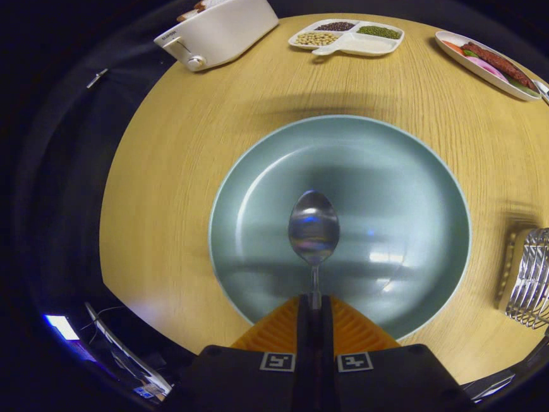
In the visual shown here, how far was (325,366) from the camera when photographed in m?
0.05

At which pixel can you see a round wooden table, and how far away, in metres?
(174, 146), 0.262 metres

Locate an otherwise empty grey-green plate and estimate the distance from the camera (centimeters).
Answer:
(414, 186), 13.6 centimeters

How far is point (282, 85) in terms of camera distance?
0.21 metres

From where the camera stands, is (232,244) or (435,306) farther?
(232,244)

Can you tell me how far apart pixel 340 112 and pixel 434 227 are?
0.494 feet

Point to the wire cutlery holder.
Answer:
(543,277)

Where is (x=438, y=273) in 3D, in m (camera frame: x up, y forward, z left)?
(-0.059, 0.114, -0.124)

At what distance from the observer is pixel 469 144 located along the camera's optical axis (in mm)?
124

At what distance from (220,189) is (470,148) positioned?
0.24 metres

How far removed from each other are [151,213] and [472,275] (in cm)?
38.7

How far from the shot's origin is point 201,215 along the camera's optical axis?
0.22 metres

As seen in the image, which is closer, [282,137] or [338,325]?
[338,325]

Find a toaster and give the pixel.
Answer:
(219, 30)

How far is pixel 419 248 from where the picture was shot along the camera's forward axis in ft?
0.42

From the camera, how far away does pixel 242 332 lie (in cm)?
18.6

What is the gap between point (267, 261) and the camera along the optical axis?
17.5cm

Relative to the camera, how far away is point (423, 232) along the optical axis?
130 millimetres

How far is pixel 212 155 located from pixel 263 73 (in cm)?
14.8

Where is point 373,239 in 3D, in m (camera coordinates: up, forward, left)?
(-0.030, 0.146, -0.077)

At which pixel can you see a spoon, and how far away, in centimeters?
(314,225), 13.8 centimeters

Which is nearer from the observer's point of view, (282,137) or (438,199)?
(438,199)
